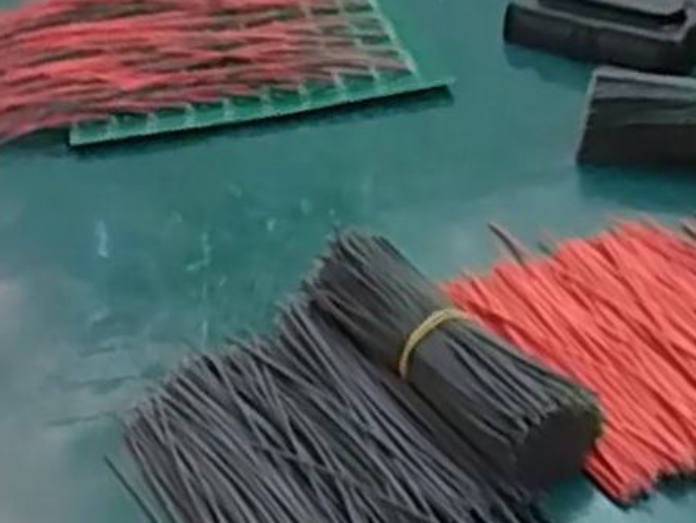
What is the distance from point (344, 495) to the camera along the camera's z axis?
342 millimetres

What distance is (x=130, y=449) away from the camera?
376mm

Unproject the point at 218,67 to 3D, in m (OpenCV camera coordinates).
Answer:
(-0.070, -0.105, 0.606)

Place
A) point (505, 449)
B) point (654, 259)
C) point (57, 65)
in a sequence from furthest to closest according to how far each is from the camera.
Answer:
point (57, 65) > point (654, 259) > point (505, 449)

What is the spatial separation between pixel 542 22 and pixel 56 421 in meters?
0.34

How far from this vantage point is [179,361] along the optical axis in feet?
1.34

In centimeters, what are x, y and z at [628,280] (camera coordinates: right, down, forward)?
(10.6, 0.7, 42.3)

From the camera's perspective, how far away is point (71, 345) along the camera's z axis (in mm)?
427

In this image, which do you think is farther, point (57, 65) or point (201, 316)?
point (57, 65)

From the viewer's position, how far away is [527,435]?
0.33 meters

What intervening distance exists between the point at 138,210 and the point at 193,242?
0.05m

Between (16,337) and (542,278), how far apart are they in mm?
206

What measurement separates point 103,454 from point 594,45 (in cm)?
33.9

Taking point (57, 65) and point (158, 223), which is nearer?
point (158, 223)

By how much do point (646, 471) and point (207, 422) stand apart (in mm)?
145

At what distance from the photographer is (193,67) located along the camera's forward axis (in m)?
0.61

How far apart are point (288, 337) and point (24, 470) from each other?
10.4cm

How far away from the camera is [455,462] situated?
0.34 meters

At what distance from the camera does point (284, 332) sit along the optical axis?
16.03 inches

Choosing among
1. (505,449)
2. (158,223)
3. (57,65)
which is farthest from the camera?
(57,65)

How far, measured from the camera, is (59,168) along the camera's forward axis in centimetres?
55.3

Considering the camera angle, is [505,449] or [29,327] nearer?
[505,449]

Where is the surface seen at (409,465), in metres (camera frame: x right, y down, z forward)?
(0.019, 0.064, 0.346)
